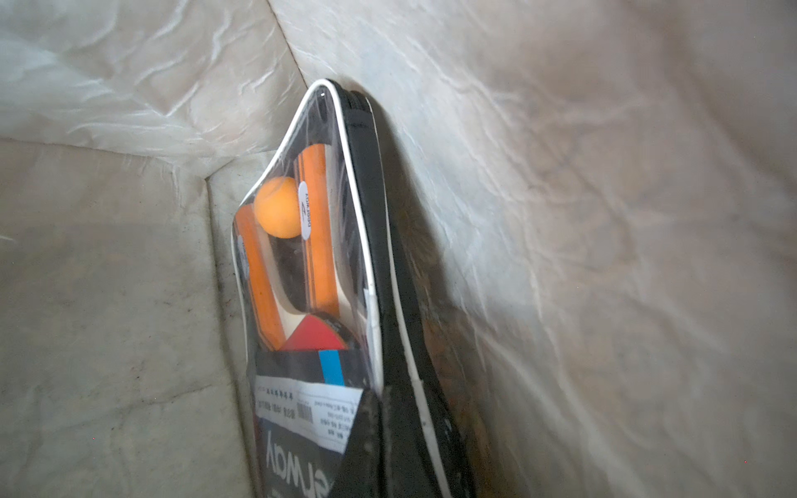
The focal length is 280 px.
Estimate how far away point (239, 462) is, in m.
0.181
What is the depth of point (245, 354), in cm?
20.0
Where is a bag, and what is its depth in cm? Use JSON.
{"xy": [355, 431], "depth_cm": 7.3}
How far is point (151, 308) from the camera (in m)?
0.188
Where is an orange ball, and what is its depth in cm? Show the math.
Pixel: (275, 206)
Edges: (273, 178), (279, 237)
Apparent size = sqrt((279 - 273)^2 + (237 - 178)^2) = 59 px
True size: about 3.1 cm
Distance from the camera = focal length * true size / apparent size = 280 * 3.1 / 59 = 14.7 cm
